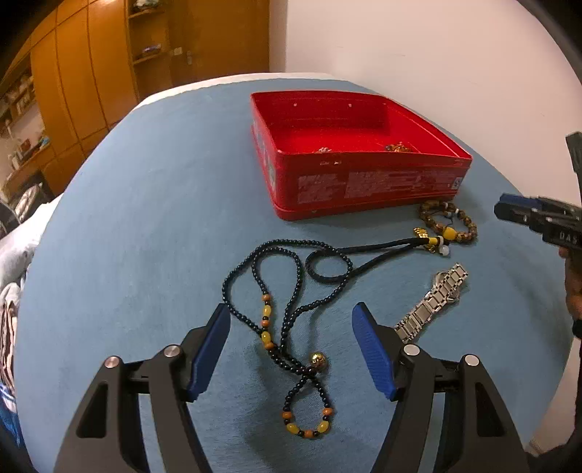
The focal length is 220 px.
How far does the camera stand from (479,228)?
0.211m

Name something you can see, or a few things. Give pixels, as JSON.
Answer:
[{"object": "black bead necklace", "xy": [287, 302]}]

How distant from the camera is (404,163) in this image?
180mm

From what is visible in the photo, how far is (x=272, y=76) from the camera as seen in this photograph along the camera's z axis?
786 mm

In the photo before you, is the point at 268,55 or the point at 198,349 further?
the point at 268,55

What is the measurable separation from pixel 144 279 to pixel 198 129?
0.320 metres

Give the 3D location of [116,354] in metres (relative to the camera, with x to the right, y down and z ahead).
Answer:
(-0.136, 0.084, 0.119)

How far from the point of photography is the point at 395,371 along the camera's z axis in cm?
6.3

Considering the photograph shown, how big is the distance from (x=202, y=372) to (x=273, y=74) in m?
1.190

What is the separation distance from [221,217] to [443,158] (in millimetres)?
242

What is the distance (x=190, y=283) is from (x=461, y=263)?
25.4 cm

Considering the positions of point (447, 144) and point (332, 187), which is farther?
point (447, 144)

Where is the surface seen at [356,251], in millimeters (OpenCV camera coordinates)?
(56, 4, 183)

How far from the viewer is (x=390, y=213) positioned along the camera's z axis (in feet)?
0.714

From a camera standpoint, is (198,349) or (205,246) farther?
(205,246)

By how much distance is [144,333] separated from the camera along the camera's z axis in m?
0.133

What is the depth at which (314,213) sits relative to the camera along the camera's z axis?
205mm

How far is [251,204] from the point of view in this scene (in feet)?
0.717
